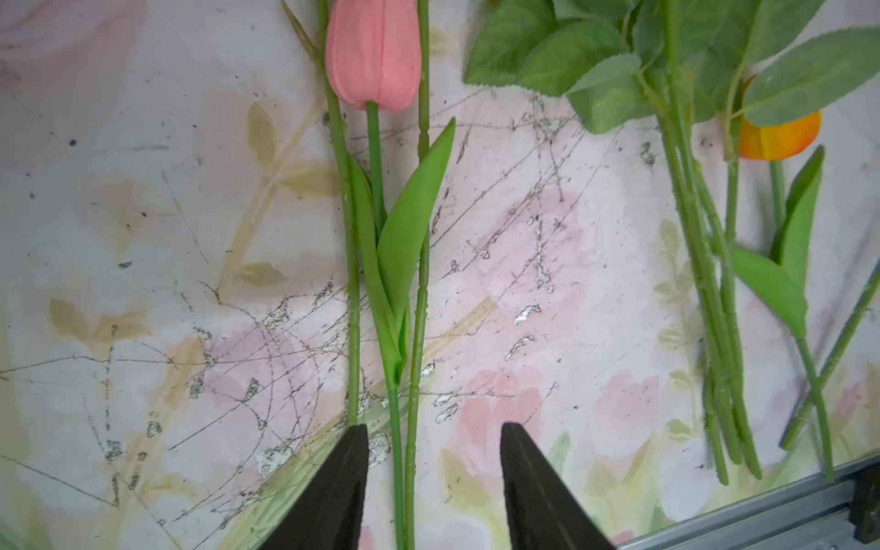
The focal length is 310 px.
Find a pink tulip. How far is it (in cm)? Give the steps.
Pixel: (374, 52)
Edge pixels: (326, 55), (420, 55)
Size in pixels = 420 - 326 = 94 px
Actual size ≈ 3.4 cm
Distance = focal length * actual size / size in pixels = 310 * 3.4 / 94 = 11.2 cm
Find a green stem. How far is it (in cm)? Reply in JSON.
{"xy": [374, 136], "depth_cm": 12.9}
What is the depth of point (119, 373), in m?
0.145
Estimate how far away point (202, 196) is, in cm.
13.9
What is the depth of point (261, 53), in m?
0.133
